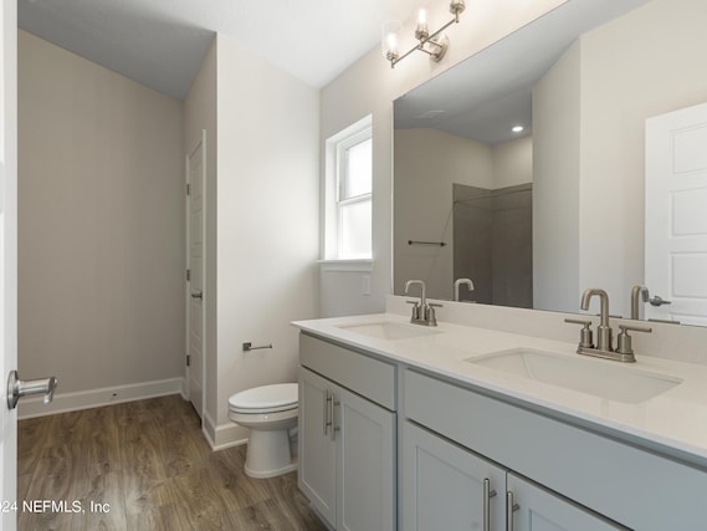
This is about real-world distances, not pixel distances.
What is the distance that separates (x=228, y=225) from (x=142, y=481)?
1483mm

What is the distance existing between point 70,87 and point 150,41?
0.95m

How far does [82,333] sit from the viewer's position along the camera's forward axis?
3.31 m

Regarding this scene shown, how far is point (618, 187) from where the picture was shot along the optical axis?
1.17 meters

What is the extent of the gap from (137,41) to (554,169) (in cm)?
293

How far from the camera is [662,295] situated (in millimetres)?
1093

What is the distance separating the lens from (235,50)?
260cm

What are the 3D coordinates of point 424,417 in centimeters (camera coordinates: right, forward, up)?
(21, 115, -44)

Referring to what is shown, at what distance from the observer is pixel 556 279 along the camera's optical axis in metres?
1.38

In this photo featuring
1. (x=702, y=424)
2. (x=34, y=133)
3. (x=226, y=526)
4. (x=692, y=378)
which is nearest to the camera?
(x=702, y=424)

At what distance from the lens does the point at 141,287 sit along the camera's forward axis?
352 centimetres

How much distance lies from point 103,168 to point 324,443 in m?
3.01

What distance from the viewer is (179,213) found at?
3.67m

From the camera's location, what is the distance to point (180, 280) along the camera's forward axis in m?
3.67

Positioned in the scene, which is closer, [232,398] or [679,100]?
[679,100]

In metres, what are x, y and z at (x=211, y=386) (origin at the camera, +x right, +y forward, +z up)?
(-0.92, 2.65, -0.79)

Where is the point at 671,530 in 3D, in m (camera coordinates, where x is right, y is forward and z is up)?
(0.52, 0.63, -0.43)

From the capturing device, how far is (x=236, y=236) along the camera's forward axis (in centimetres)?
260

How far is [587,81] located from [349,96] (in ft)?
5.21

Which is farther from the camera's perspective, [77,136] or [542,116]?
[77,136]

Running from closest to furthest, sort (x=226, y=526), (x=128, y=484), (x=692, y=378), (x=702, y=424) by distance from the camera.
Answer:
(x=702, y=424), (x=692, y=378), (x=226, y=526), (x=128, y=484)

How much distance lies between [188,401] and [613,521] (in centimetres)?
334

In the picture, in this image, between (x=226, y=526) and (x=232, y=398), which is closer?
(x=226, y=526)
